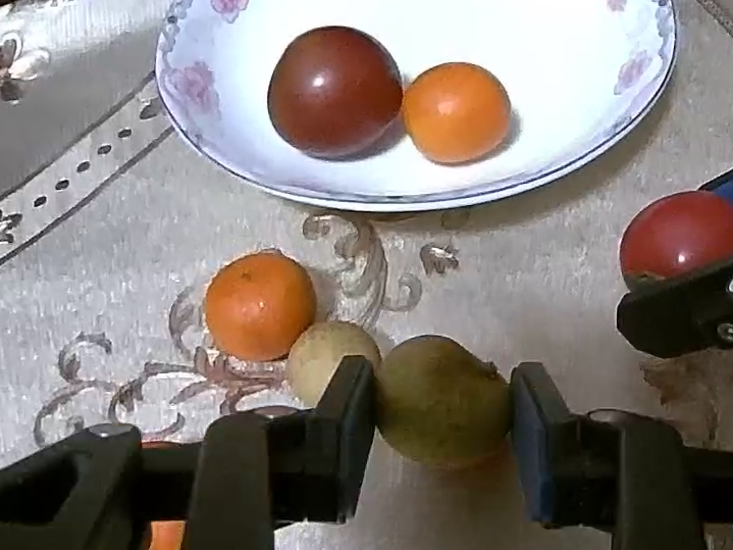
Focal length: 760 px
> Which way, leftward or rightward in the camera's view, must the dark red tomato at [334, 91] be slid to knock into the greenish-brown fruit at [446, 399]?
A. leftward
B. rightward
B.
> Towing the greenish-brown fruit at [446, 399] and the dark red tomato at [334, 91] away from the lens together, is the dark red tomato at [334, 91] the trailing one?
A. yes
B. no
B.
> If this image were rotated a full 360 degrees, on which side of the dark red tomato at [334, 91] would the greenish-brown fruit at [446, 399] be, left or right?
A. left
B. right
B.
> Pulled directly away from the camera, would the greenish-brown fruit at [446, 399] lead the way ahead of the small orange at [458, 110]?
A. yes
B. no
B.
